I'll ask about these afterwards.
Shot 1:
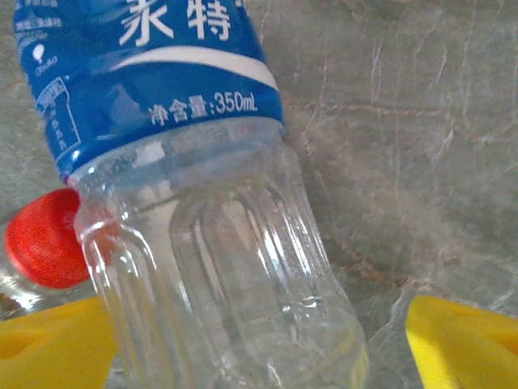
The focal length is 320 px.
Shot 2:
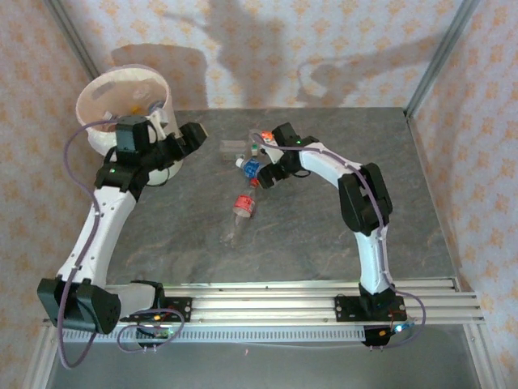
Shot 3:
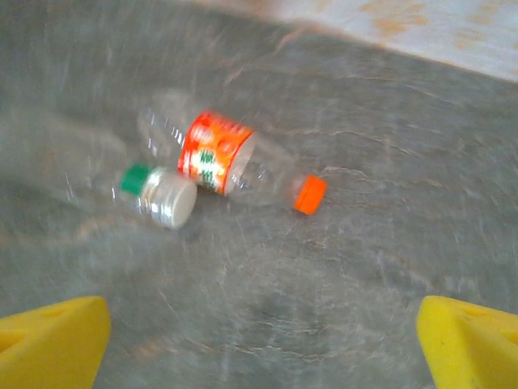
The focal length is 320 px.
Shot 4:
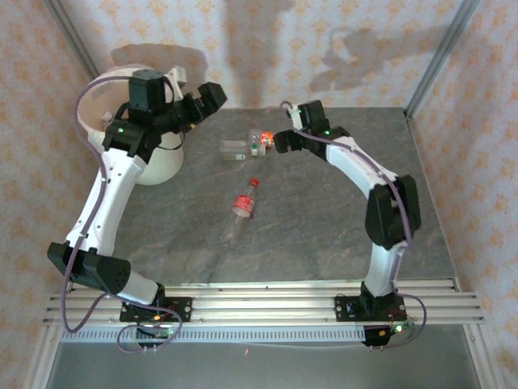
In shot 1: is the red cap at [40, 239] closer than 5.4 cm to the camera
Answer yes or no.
no
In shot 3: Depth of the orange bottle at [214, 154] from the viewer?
23.2 cm
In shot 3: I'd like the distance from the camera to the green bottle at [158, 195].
23.0 cm
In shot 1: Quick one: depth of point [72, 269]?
9.3 cm
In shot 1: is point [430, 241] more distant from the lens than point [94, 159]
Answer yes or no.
yes
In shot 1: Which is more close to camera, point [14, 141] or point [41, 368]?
point [41, 368]
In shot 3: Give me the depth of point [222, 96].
31.5 cm
